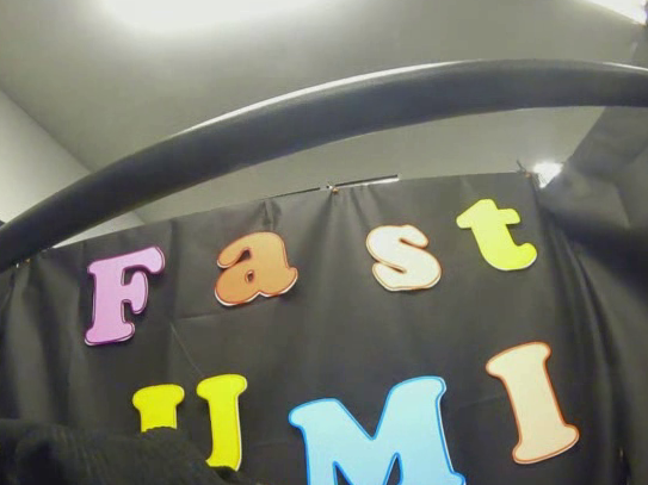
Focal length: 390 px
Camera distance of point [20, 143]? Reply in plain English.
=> The camera is separated from point [20, 143] by 67.7 inches.
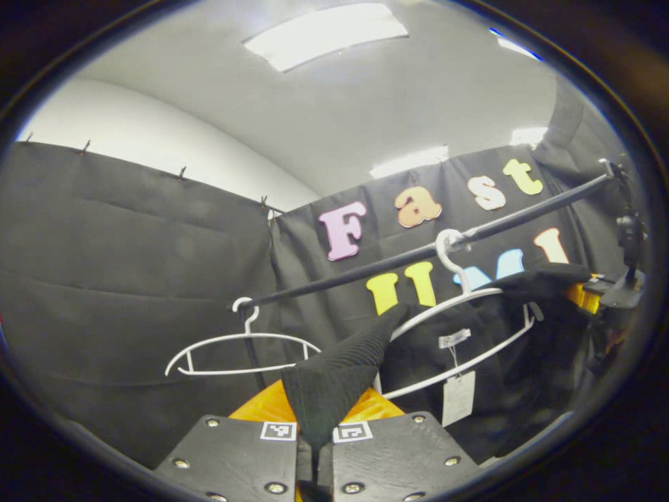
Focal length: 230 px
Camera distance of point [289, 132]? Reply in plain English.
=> The camera is separated from point [289, 132] by 91.3 inches.
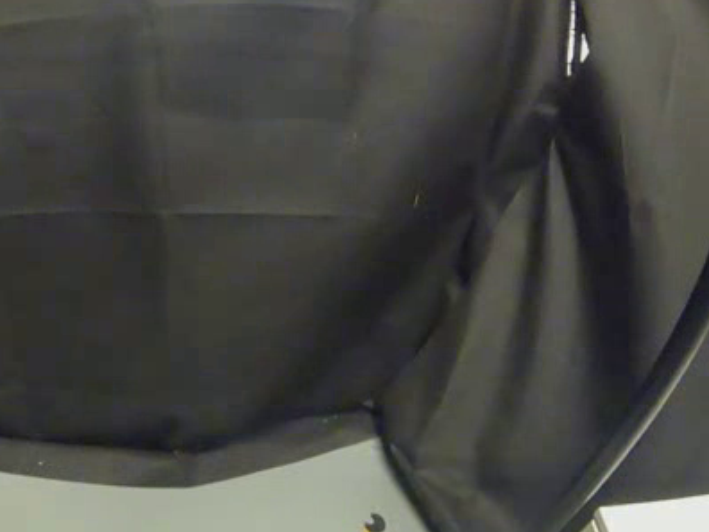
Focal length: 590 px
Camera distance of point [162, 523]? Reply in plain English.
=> The camera is separated from point [162, 523] by 36.8 inches.
